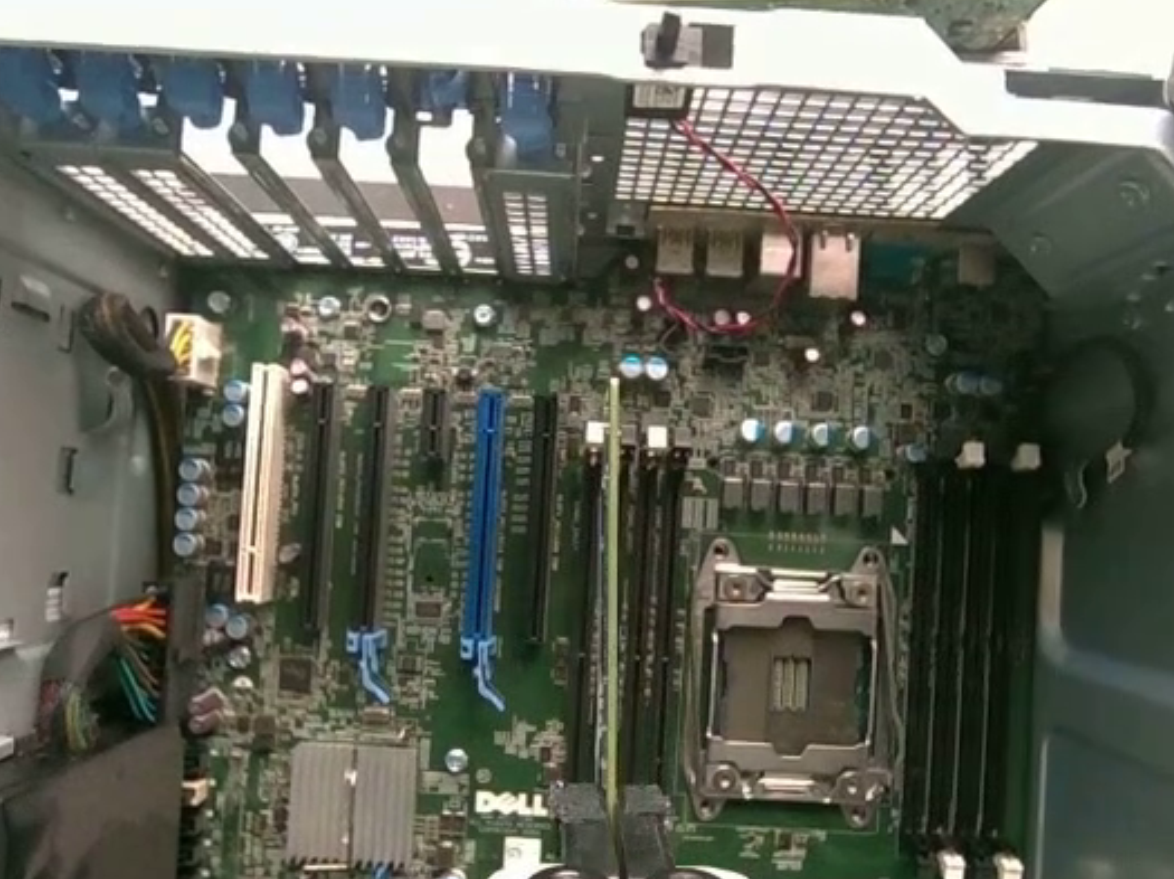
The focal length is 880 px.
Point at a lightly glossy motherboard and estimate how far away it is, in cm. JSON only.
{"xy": [794, 587], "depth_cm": 32.6}
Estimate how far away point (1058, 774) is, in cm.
31.0
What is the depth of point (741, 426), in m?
0.328
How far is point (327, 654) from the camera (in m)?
0.328
